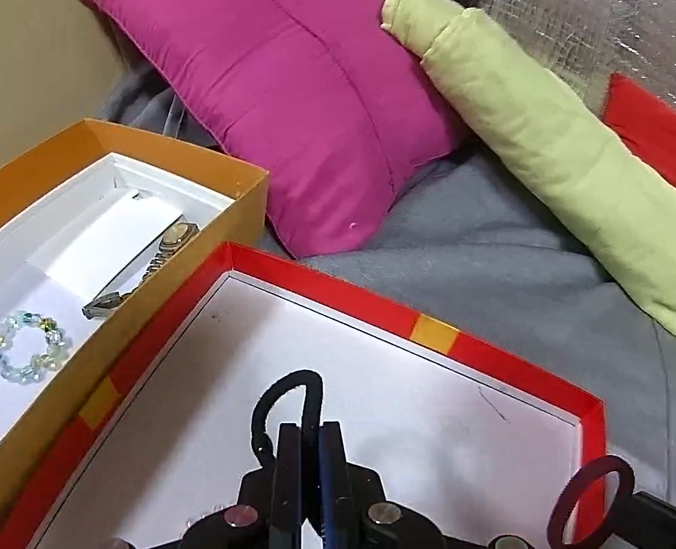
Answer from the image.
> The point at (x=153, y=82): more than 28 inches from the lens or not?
nope
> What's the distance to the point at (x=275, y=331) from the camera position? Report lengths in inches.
9.5 inches
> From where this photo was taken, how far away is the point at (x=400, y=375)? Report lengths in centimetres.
23.3 centimetres
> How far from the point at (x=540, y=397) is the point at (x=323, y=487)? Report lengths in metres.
0.198 metres
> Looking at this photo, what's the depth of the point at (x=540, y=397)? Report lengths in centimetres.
22.9 centimetres
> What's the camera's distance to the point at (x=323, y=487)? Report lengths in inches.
3.3 inches
